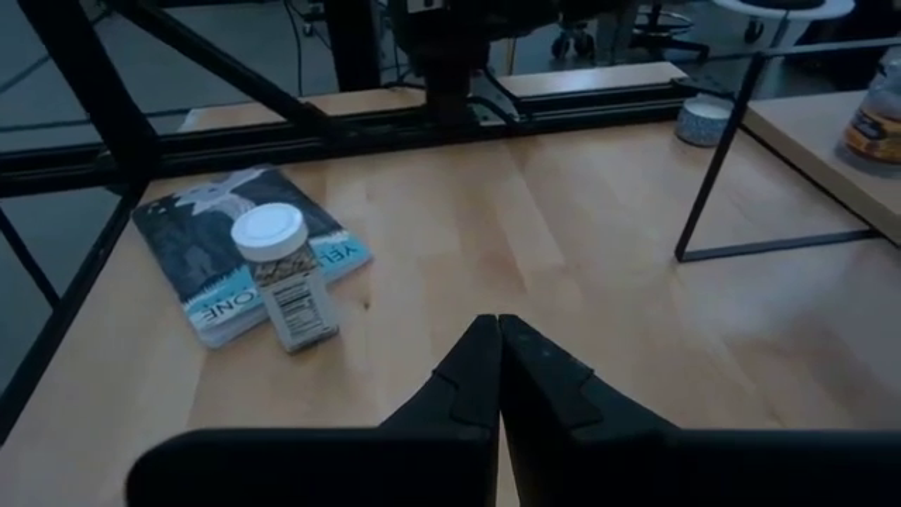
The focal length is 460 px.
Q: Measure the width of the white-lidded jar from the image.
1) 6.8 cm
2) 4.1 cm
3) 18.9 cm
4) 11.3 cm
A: 2)
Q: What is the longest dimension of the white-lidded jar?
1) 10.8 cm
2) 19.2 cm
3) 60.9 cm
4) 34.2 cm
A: 1)
